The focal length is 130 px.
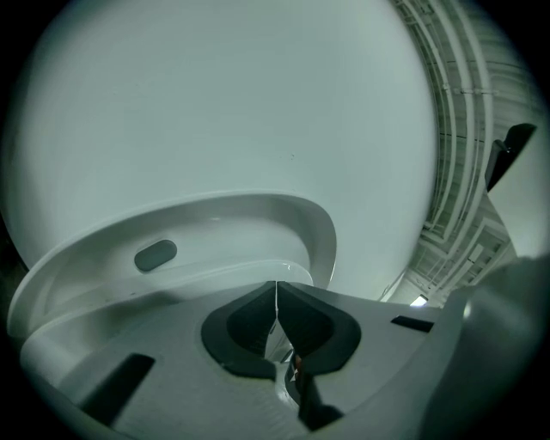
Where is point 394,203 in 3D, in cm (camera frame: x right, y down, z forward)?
(40.7, -4.8, 34.5)

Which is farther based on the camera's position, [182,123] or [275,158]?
[275,158]

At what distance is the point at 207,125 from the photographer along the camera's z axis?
0.281ft

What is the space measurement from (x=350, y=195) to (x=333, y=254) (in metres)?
0.109

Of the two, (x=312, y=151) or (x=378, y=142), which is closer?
(x=312, y=151)

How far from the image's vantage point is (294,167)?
138 millimetres

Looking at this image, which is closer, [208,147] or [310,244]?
[208,147]

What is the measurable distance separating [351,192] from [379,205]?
160mm

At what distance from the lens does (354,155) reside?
0.592ft

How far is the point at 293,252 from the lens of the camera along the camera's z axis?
187 millimetres

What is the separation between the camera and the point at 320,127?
0.138 meters

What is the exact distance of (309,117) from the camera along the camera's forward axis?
126 mm

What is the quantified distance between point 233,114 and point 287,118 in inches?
2.23

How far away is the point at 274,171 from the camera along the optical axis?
0.417 ft

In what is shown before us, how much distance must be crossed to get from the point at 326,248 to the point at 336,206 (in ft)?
0.242

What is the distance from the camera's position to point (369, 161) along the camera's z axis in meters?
0.204

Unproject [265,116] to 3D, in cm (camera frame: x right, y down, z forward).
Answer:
(-0.8, -9.8, 10.6)

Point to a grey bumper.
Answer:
(155, 255)
